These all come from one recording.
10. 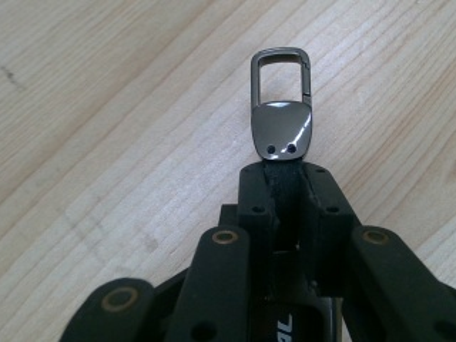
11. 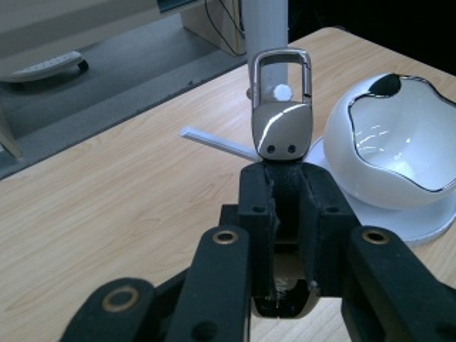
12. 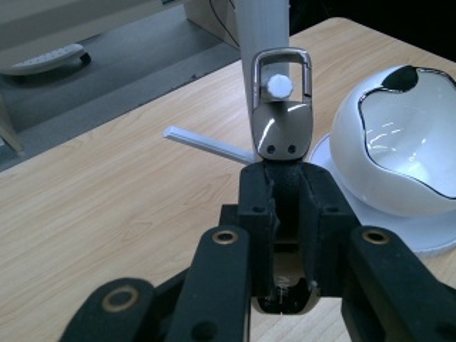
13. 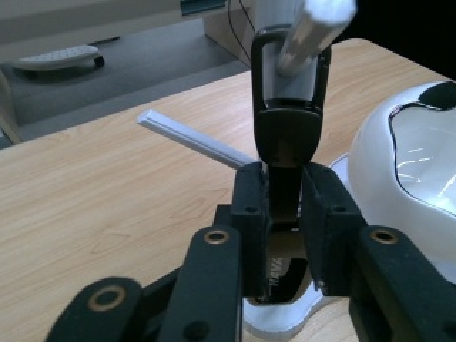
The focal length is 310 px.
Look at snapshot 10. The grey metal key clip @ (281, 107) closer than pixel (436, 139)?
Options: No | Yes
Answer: Yes
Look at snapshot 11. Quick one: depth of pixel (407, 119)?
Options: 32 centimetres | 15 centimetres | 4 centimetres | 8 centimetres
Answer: 32 centimetres
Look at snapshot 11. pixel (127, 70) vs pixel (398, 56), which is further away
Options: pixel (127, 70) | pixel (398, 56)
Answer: pixel (127, 70)
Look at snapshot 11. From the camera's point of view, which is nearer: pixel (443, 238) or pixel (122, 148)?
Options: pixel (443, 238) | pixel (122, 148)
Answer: pixel (443, 238)
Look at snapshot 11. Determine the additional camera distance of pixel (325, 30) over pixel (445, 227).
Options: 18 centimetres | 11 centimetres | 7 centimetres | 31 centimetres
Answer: 31 centimetres
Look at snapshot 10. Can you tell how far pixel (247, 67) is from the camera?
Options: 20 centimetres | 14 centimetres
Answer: 14 centimetres
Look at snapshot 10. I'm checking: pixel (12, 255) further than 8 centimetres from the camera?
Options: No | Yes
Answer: Yes
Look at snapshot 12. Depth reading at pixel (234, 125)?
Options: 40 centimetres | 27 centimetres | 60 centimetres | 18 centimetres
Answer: 40 centimetres
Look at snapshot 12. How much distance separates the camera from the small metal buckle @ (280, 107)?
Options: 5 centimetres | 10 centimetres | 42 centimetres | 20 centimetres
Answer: 10 centimetres
